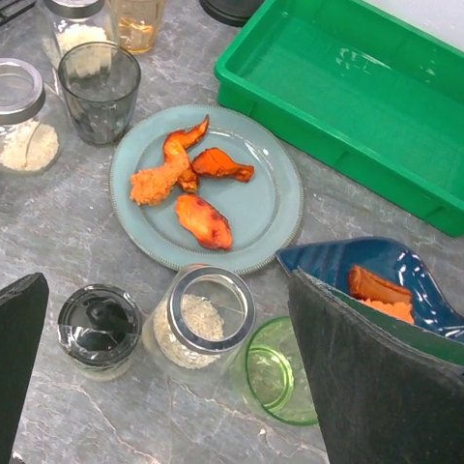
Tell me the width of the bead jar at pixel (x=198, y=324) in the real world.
6.8 cm.
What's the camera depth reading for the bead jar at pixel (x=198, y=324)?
32.0 cm.
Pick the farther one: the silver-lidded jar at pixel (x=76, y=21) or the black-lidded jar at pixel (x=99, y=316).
The silver-lidded jar.
